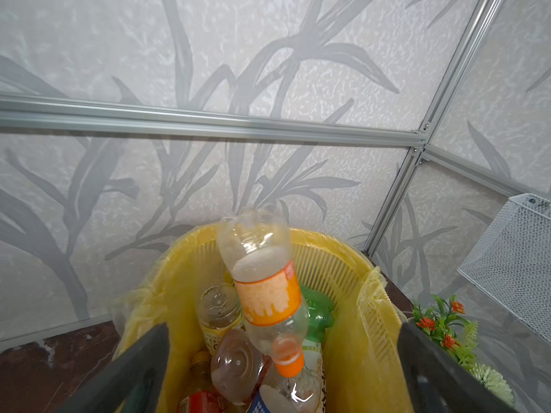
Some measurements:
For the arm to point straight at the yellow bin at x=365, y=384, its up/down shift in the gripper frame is 196 millimetres down.
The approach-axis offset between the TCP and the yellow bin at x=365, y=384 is 85 millimetres.
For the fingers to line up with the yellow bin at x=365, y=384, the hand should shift 94 millimetres right.
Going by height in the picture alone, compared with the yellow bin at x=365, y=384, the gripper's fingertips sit higher.
